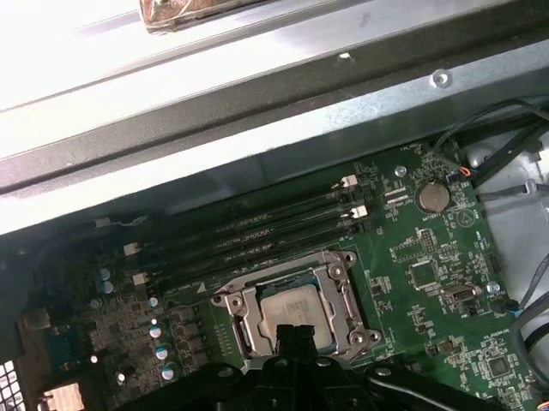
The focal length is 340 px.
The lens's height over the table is 10 inches.
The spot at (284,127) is 7 inches above the table.
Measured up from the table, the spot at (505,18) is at 7 inches.
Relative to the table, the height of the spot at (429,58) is 7 inches.
